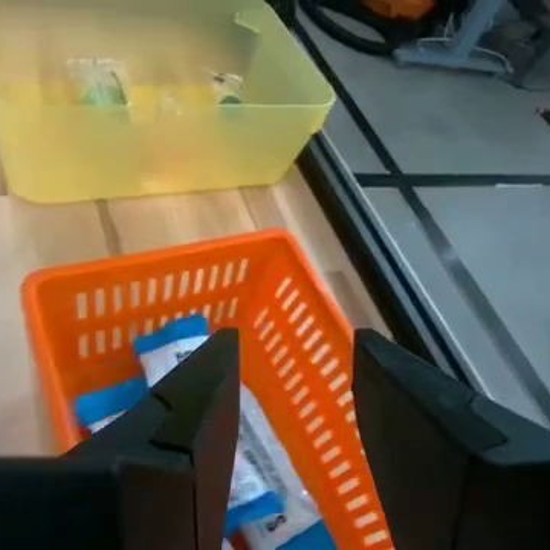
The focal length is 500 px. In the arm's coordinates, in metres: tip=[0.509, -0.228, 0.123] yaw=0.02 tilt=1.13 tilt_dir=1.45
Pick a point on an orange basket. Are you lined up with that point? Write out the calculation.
Orange basket: pixel (240, 280)
Spot straight below the gripper: (201, 520)
Gap right in the image ~ 0.002 m
Gap up in the image ~ 0.091 m
Image right, in the arm's axes = (cos(yaw), sin(yaw)) = (cos(0.02), sin(0.02)) = (1.000, 0.020)
Image up, in the arm's axes = (-sin(yaw), cos(yaw)) = (-0.020, 1.000)
Move = gap right * image right + gap up * image up = 0.002 * (1.000, 0.020) + 0.091 * (-0.020, 1.000) = (0.000, 0.091) m
Goal = tip + move = (0.509, -0.228) + (0.000, 0.091) = (0.509, -0.137) m
Distance to move = sqrt(0.000**2 + 0.091**2) = 0.091 m
Lined up (within 0.02 m)? 0.091 >= 0.02, so no
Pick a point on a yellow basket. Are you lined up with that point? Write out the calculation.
Yellow basket: pixel (176, 142)
Spot straight below the gripper: (201, 520)
Gap right in the image ~ -0.039 m
Gap up in the image ~ 0.165 m
Image right, in the arm's axes = (cos(yaw), sin(yaw)) = (cos(0.02), sin(0.02)) = (1.000, 0.020)
Image up, in the arm's axes = (-sin(yaw), cos(yaw)) = (-0.020, 1.000)
Move = gap right * image right + gap up * image up = -0.039 * (1.000, 0.020) + 0.165 * (-0.020, 1.000) = (-0.042, 0.164) m
Goal = tip + move = (0.509, -0.228) + (-0.042, 0.164) = (0.467, -0.064) m
Distance to move = sqrt((-0.042)**2 + 0.164**2) = 0.169 m
Lined up (within 0.02 m)? 0.169 >= 0.02, so no
